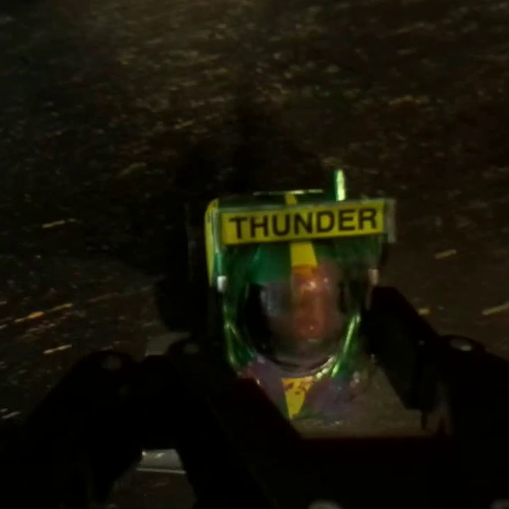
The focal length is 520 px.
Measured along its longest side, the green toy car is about 0.07m.
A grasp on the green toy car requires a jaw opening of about 0.05m.
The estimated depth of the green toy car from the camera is 0.15m.
